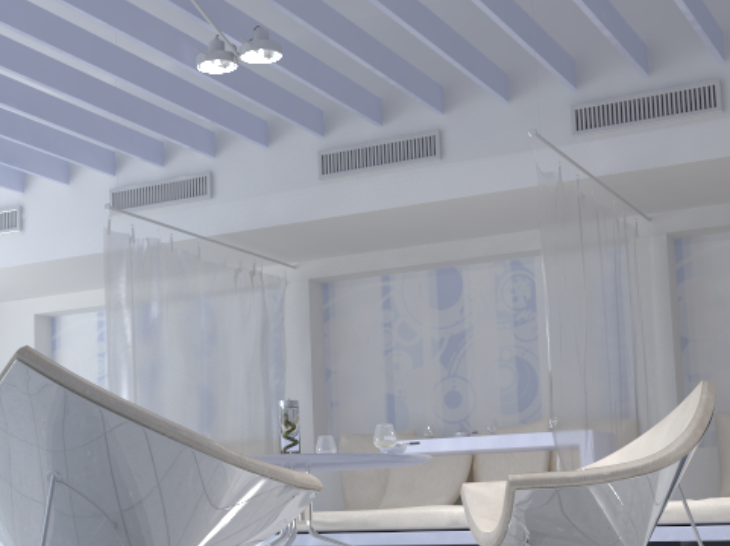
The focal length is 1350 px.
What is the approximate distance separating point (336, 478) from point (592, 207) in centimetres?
258

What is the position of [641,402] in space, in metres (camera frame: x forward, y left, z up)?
(7.13, -1.42, -0.68)

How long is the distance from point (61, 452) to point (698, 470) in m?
5.05

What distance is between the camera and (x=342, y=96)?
6.89 metres

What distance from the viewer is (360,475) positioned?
8034 millimetres

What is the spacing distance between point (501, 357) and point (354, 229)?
1.22 meters

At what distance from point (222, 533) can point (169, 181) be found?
4.94 m

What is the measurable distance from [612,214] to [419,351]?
186 cm

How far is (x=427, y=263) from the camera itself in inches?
323

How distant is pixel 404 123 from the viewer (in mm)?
7282

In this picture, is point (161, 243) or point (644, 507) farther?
point (161, 243)

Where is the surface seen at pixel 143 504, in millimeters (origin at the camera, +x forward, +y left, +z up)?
(3009, 502, -526)

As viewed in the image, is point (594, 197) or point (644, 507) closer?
point (644, 507)

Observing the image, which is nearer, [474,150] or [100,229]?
[474,150]

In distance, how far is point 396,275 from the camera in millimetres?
8490

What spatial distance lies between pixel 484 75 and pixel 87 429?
13.7 feet

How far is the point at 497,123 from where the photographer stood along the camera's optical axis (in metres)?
7.06

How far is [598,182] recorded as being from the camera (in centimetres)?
675

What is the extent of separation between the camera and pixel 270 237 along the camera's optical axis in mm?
7810

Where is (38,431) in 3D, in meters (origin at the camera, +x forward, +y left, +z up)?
(2.98, 0.74, -0.36)

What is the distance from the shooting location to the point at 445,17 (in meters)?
7.28

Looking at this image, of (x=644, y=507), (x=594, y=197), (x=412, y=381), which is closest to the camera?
(x=644, y=507)

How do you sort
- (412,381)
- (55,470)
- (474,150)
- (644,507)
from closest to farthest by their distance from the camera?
(55,470)
(644,507)
(474,150)
(412,381)
